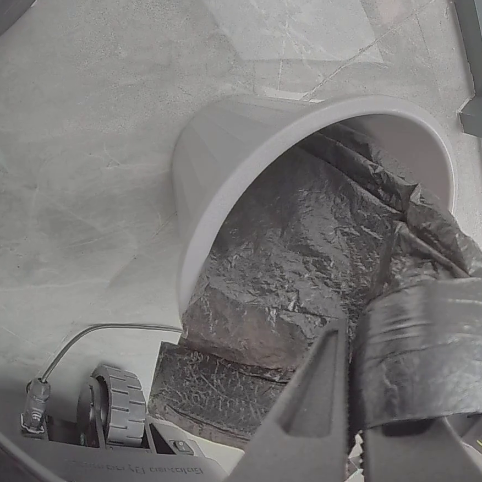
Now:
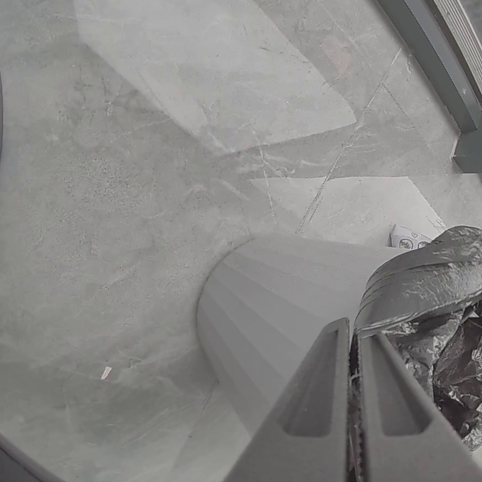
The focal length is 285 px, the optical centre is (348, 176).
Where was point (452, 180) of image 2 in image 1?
[451, 133]
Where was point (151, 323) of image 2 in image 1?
[141, 133]
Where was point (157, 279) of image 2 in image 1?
[160, 95]
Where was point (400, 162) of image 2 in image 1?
[407, 90]
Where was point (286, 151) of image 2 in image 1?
[308, 31]
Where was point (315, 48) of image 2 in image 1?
out of view
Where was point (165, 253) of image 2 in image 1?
[176, 75]
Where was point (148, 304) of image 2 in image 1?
[145, 114]
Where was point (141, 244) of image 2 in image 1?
[159, 60]
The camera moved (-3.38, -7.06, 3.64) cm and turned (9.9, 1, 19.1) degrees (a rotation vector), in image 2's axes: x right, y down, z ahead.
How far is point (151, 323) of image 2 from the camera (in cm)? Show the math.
Same point in image 1: (141, 133)
Lens distortion: too large to triangulate
Depth ≈ 23.0 cm
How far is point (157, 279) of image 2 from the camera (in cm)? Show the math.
Same point in image 1: (160, 95)
Lens distortion: too large to triangulate
Depth ≈ 23.9 cm
